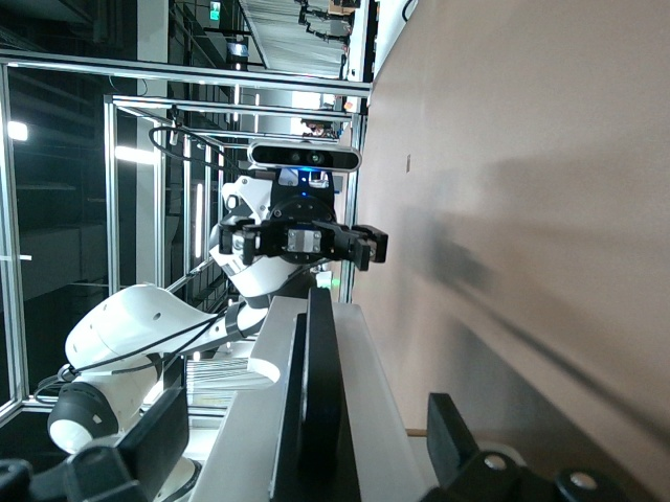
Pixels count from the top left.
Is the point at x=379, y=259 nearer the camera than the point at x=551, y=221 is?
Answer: no
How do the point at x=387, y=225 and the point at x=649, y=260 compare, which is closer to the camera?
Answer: the point at x=649, y=260
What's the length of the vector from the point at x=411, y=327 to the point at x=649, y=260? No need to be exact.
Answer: roughly 0.43 m
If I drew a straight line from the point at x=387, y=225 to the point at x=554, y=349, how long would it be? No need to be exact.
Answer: roughly 0.58 m
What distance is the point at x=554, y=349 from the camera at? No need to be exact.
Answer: roughly 0.25 m
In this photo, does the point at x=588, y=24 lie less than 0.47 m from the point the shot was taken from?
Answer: yes
